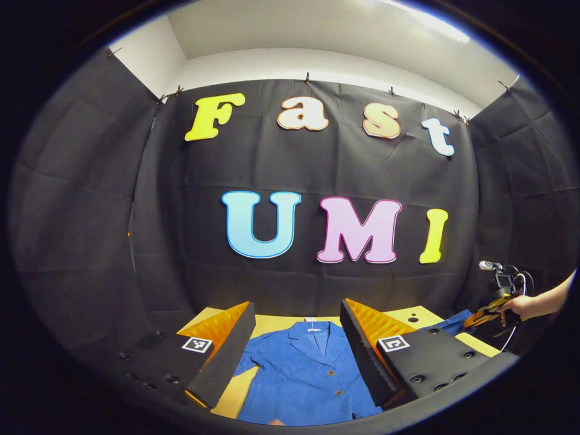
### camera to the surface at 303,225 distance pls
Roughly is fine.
78 cm

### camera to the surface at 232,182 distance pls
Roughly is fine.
79 cm

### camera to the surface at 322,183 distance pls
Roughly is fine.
77 cm

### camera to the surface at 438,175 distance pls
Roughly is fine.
72 cm

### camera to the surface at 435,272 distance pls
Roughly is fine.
72 cm

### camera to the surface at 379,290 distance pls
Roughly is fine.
76 cm

